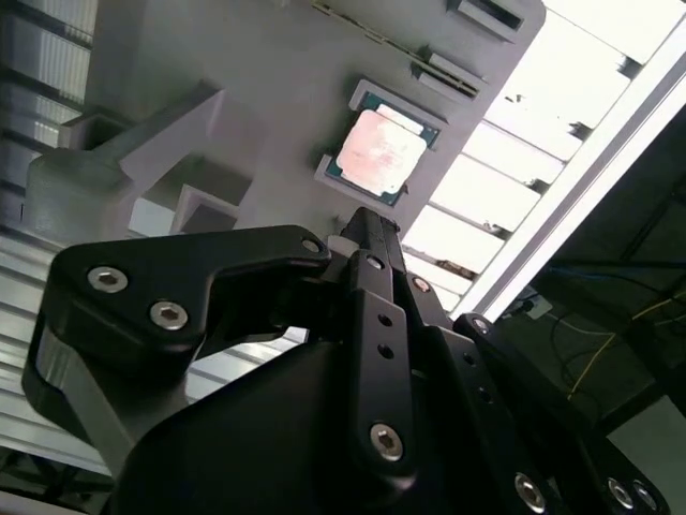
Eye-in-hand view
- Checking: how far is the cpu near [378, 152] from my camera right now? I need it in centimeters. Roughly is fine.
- 25 cm
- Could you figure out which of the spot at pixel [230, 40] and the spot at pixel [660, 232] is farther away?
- the spot at pixel [660, 232]
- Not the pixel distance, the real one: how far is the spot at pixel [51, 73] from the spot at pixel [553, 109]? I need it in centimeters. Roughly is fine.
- 30 cm
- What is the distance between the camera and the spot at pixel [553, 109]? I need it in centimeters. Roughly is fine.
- 25 cm
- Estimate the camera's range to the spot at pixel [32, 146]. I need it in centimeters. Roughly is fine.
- 28 cm
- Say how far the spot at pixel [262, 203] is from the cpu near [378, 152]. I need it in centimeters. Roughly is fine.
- 9 cm
